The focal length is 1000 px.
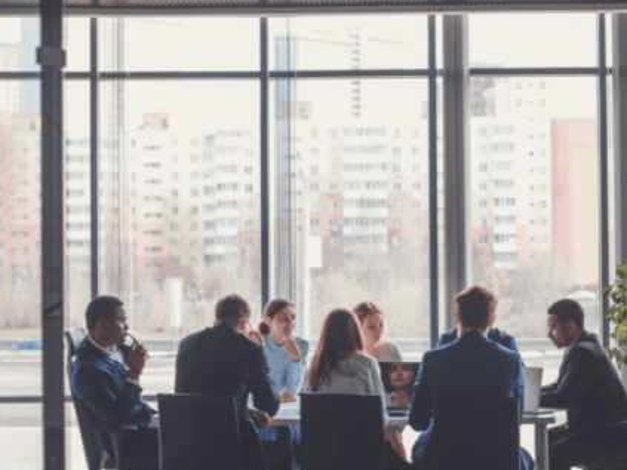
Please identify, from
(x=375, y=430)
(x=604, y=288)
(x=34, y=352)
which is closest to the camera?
(x=34, y=352)

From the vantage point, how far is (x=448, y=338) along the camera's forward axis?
21.4ft

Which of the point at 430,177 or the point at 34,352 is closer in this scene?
the point at 34,352

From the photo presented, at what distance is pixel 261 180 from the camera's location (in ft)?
26.7

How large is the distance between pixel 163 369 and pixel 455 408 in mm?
4088

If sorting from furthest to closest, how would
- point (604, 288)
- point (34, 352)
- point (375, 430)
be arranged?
point (604, 288) > point (375, 430) > point (34, 352)

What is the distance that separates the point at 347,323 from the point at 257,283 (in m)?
3.15

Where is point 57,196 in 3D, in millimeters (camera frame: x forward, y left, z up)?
(3466, 879, 132)

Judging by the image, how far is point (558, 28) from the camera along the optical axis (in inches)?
313

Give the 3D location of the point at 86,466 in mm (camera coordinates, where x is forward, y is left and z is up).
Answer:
(5546, 1245, -1271)

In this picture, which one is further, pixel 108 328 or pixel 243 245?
pixel 243 245

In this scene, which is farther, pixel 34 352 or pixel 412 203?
pixel 412 203

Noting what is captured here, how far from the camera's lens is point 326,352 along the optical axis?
5.08 metres

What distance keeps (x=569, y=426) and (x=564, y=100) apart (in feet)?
10.9

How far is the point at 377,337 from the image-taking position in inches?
256

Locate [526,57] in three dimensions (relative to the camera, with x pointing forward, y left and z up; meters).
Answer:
(8.01, -1.72, 1.43)

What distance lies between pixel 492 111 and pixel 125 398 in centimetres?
407

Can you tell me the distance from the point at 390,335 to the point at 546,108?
222 cm

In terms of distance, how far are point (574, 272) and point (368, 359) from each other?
342 centimetres

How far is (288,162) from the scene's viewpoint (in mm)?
8073

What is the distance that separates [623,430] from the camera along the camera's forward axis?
533cm

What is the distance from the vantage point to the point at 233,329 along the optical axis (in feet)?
16.3

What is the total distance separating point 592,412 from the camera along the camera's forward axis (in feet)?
17.6
